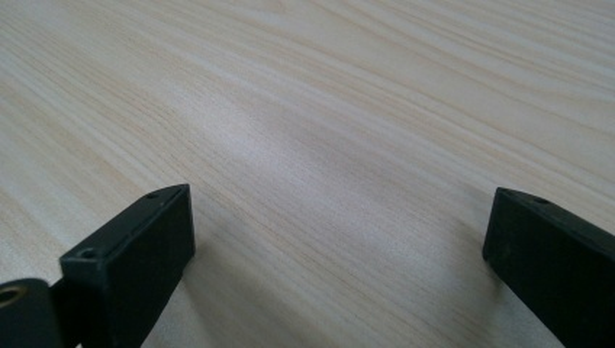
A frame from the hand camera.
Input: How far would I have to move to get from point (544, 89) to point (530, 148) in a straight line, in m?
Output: Straight line: 0.032 m.
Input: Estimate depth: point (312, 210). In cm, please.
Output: 11.0 cm or so.
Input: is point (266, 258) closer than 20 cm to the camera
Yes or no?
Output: Yes
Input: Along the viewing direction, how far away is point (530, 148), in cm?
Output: I'd say 11.9 cm.
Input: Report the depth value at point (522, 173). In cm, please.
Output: Depth: 11.5 cm.
